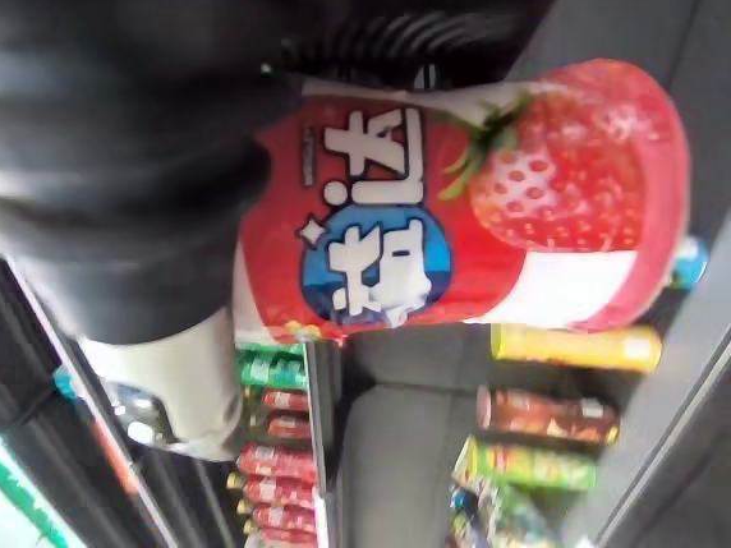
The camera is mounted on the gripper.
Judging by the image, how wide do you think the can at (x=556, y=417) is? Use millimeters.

58

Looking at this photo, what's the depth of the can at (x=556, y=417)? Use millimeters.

590

